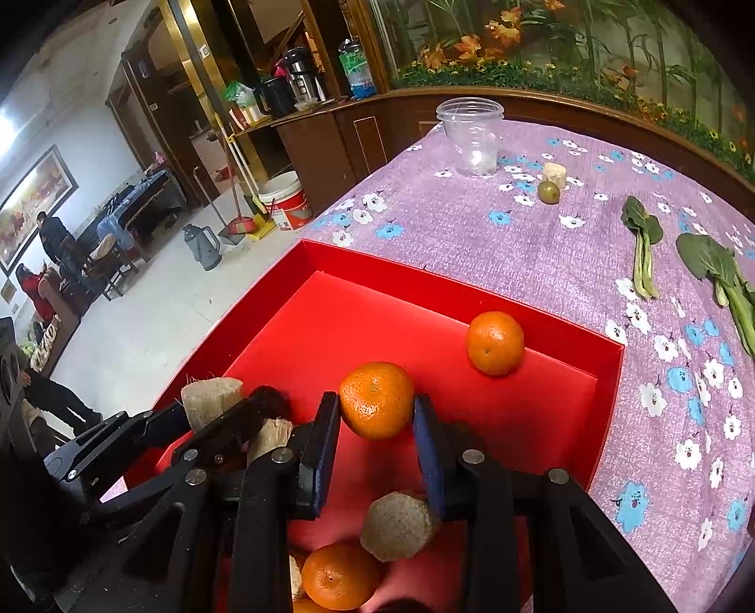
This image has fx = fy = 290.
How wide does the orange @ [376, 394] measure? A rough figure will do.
The orange @ [376, 394]: about 1 inch.
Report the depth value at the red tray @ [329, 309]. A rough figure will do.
Around 8 inches.
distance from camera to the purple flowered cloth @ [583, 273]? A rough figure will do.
Somewhere near 7 inches.
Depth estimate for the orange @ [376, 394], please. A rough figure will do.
It's about 4 inches away.
